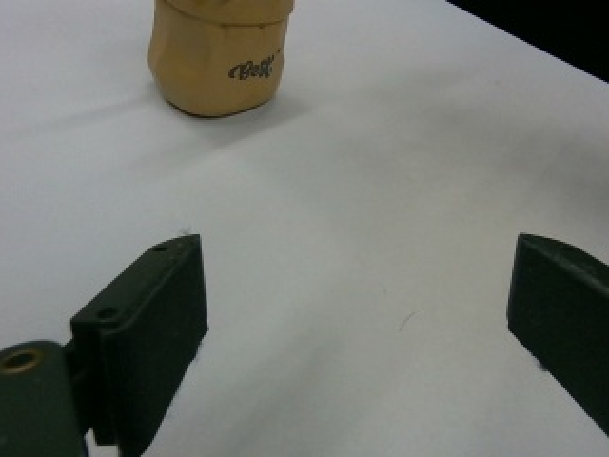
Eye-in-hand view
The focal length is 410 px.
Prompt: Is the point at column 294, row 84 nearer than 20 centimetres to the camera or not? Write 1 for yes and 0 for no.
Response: 0

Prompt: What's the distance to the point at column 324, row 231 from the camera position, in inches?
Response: 8.5 inches

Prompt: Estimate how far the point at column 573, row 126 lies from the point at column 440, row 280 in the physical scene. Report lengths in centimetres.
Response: 26.4 centimetres

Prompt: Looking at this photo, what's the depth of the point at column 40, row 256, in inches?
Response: 6.9 inches

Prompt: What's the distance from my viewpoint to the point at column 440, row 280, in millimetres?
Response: 208 millimetres

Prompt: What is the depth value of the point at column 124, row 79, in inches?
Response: 10.9 inches

